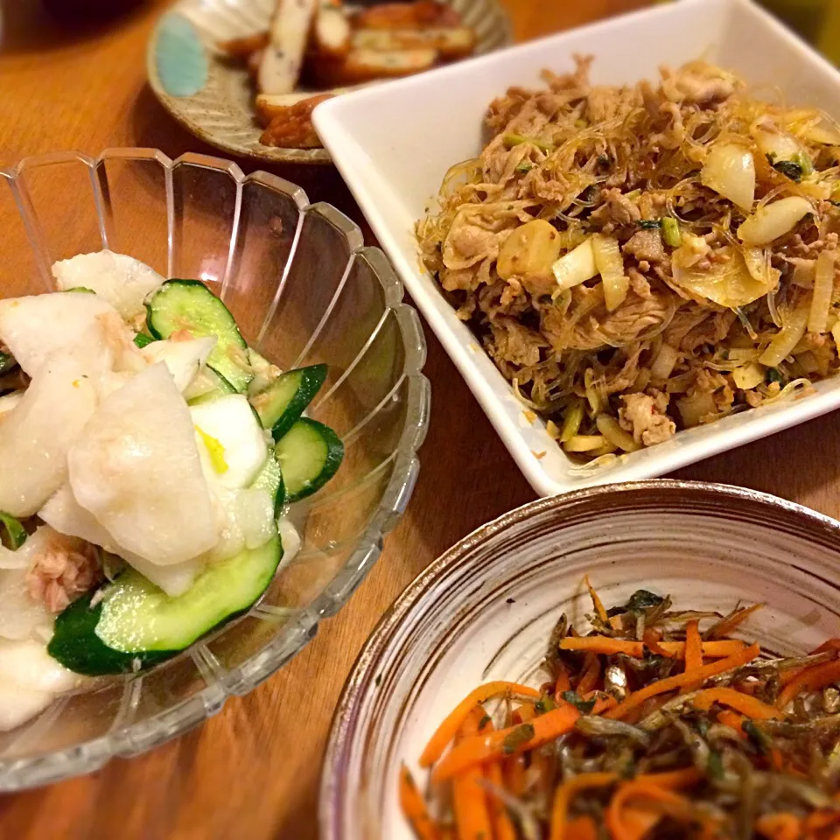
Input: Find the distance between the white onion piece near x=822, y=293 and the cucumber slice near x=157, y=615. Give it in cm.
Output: Approximately 21.8cm.
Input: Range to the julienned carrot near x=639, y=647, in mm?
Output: Looks like 311mm.
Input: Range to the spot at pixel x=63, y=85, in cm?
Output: Looks like 50.2cm.
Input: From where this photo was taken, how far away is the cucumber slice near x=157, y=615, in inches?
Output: It's roughly 11.8in from the lens.
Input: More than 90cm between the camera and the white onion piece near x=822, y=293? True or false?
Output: false
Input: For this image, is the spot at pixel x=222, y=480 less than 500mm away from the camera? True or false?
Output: true
